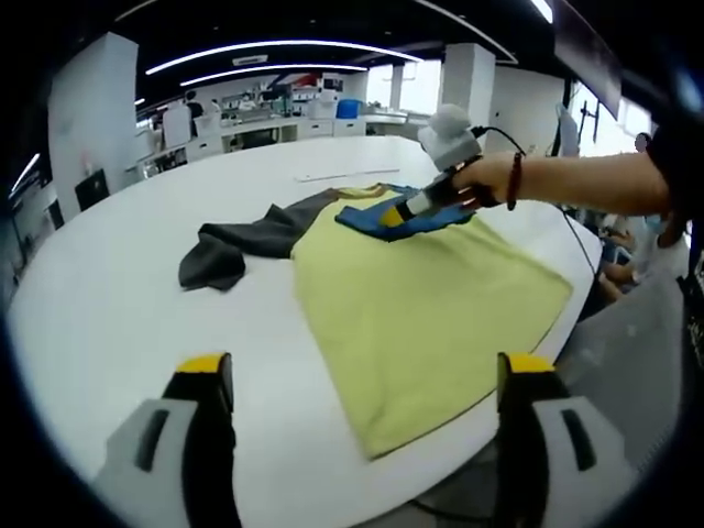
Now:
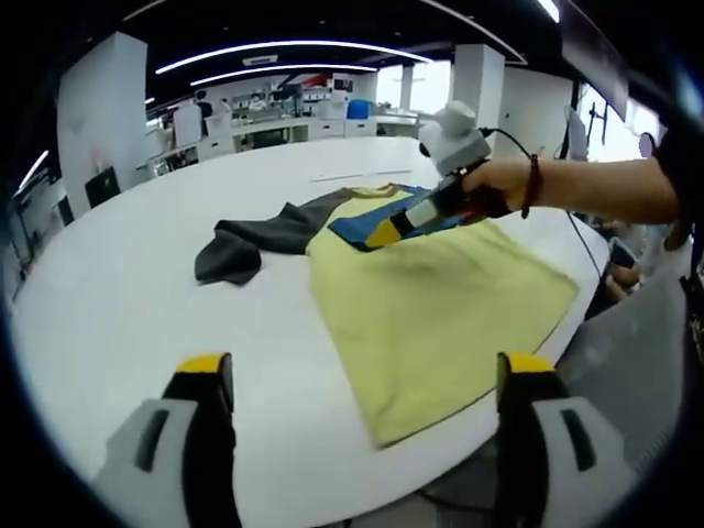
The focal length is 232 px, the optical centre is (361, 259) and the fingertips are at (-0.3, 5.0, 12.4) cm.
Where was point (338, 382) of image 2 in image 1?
[326, 390]
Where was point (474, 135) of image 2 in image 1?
[466, 136]
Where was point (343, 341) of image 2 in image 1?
[330, 347]
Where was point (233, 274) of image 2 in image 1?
[217, 280]
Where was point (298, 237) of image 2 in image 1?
[284, 239]
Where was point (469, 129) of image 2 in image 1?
[462, 130]
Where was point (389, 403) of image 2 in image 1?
[381, 410]
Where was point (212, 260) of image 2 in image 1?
[196, 264]
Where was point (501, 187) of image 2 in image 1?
[490, 183]
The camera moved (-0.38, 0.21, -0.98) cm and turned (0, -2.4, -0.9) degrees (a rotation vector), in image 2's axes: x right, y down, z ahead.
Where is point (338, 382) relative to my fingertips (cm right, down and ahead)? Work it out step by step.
Same point in image 1: (326, 390)
Lens distortion: too large to triangulate
Estimated depth ≈ 17.4 cm
Right of the camera ≈ -2.0 cm
Down from the camera ≈ 10.3 cm
Offset = (right, down, depth) − fingertips = (-2.0, 10.3, 17.4) − (-0.3, 5.0, 12.4) = (-1.7, 5.3, 5.0) cm
If I closed now, would that point be between the fingertips? no
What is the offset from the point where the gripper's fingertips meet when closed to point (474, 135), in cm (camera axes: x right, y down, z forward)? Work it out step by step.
Same point in image 1: (466, 136)
Lens distortion: too large to triangulate
Estimated depth ≈ 20.0 cm
Right of the camera ≈ 12.0 cm
Down from the camera ≈ -13.1 cm
Offset = (right, down, depth) − fingertips = (12.0, -13.1, 20.0) − (-0.3, 5.0, 12.4) = (12.3, -18.1, 7.6) cm
If I closed now, would that point be between the fingertips? no
